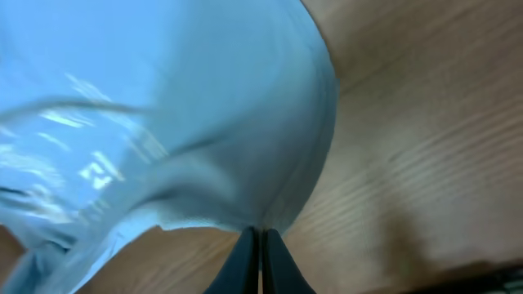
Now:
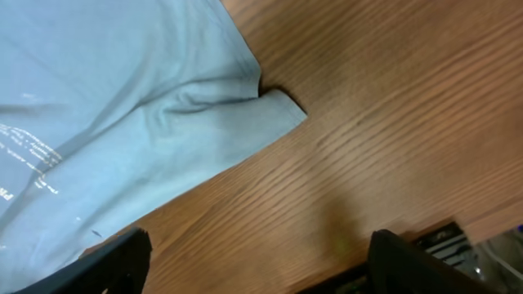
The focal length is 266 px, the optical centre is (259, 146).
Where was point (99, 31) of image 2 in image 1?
[214, 52]
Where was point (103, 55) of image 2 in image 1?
[214, 71]
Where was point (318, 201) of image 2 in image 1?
[385, 215]
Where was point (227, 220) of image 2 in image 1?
[295, 221]
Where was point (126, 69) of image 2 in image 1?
[230, 82]
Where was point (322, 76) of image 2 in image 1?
[400, 96]
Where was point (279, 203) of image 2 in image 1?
[345, 212]
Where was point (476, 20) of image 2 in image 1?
out of view
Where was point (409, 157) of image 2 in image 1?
[487, 181]
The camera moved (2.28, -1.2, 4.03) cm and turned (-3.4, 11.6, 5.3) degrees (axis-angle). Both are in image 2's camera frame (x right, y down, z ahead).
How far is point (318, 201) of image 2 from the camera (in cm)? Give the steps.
In image 1: (385, 215)
Lens distortion: small
Corrected for the turn = (385, 215) rotated by (3.4, -11.6, -5.3) degrees = (328, 186)
Shift in y = 186 - 201 = -15 px
Pixels from centre = 186 - 146 = 40 px
Depth = (focal length × move down - pixels from centre × move ahead) / shift = (266 × (-1.2) - 40 × 4.03) / (-15) = (-319.2 - 161.2) / (-15) = -480.4 / (-15) = 32.0 cm
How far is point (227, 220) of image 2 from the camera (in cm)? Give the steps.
In image 1: (295, 221)
Lens distortion: small
Corrected for the turn = (295, 221) rotated by (3.4, -11.6, -5.3) degrees = (247, 203)
Shift in x = 247 - 227 = 20 px
Pixels from centre = 247 - 259 = -12 px
Depth = (focal length × move right - pixels from centre × move ahead) / shift = (266 × 2.28 - (-12) × 4.03) / 20 = (606.48 - (-48.36)) / 20 = 654.84 / 20 = 32.7 cm
